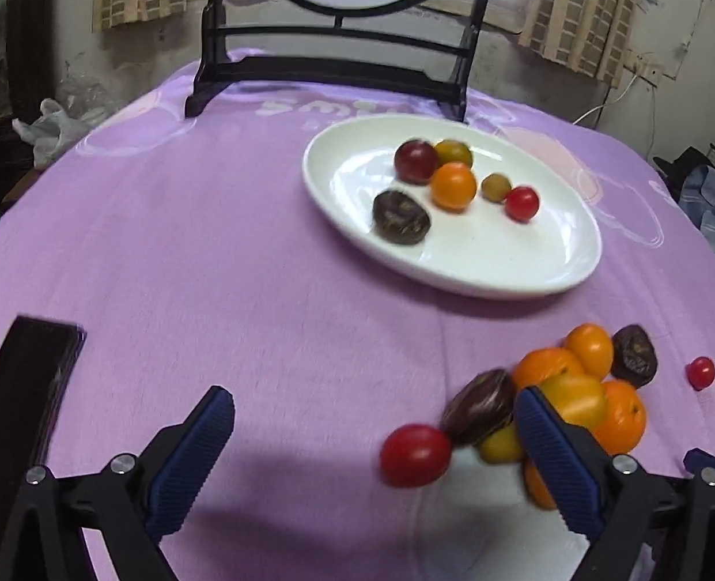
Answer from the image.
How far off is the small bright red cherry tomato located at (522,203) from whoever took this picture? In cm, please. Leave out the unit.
26.8

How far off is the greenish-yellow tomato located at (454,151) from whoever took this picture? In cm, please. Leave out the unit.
29.0

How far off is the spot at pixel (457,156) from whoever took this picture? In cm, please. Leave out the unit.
28.9

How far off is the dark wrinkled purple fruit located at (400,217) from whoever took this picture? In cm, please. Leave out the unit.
23.1

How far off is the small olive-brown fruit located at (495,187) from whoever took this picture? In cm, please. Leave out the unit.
28.7

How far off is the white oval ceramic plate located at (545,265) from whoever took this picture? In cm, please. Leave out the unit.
24.9

